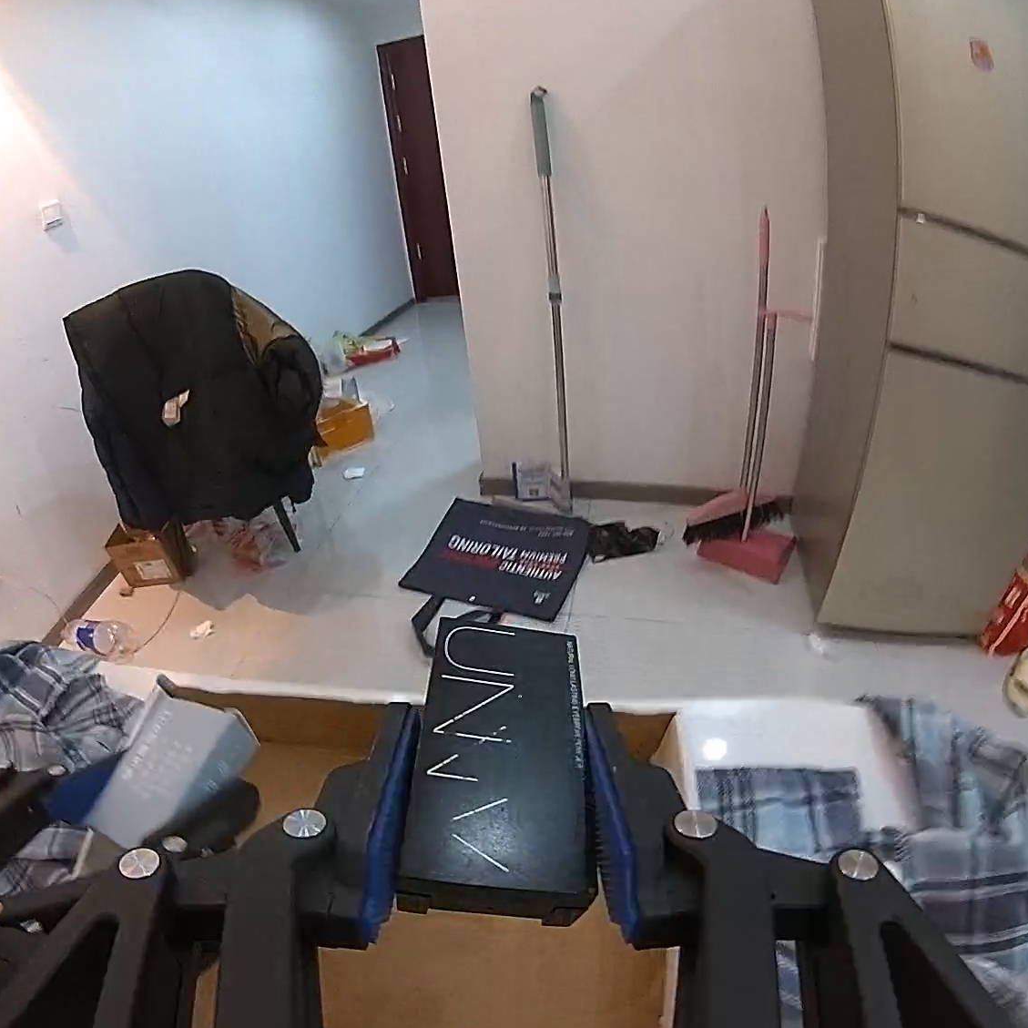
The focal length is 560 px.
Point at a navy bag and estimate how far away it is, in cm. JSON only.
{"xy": [503, 559], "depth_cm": 149.4}
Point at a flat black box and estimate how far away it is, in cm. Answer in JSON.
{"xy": [503, 768], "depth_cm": 10.3}
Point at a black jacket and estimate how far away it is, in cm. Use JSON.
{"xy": [194, 404], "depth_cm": 112.9}
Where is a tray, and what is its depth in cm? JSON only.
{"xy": [494, 1023], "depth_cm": 15.5}
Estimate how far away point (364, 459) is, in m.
2.046
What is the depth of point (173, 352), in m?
1.077
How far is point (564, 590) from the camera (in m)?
1.387
